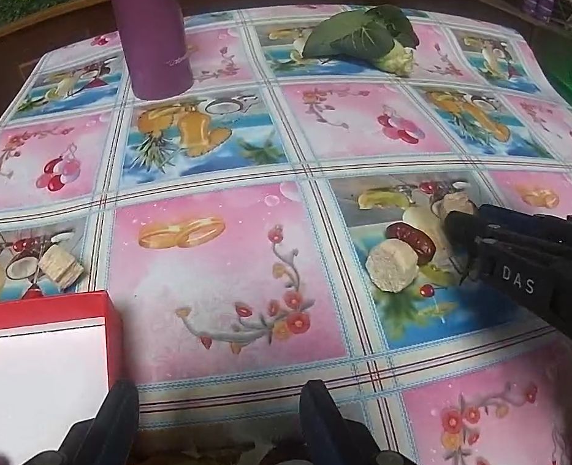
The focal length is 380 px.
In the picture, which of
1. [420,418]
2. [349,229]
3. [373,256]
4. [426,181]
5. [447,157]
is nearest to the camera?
[420,418]

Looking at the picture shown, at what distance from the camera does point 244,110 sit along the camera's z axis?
0.325 meters

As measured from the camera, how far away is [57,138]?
0.301 meters

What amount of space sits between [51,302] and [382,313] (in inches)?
6.68

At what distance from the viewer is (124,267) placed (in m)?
0.207

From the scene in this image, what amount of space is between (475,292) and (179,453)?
0.186 meters

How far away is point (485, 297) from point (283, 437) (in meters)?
0.144

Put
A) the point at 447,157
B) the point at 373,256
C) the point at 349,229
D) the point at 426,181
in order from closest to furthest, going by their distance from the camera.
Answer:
the point at 373,256 < the point at 349,229 < the point at 426,181 < the point at 447,157

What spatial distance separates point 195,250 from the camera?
218 millimetres

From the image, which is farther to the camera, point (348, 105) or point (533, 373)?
point (348, 105)

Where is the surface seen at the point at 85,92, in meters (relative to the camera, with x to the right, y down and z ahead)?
(-0.215, -0.166, 0.363)

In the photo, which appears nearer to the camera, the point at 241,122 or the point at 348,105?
the point at 241,122

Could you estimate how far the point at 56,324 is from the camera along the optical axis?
0.164 m

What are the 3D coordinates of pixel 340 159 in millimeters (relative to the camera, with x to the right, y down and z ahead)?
(42, -55, 279)

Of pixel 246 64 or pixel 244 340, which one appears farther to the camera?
pixel 246 64

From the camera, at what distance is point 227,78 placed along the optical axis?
0.372 meters

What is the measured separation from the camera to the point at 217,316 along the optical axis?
0.623ft

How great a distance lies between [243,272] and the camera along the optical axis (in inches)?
8.21

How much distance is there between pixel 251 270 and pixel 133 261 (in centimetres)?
7.1

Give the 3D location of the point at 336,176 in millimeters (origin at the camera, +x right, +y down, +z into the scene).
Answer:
(36, -40, 266)

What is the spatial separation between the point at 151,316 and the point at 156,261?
0.037m

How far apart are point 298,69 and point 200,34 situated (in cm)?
14.5

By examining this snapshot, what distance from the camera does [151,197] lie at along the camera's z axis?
9.68 inches
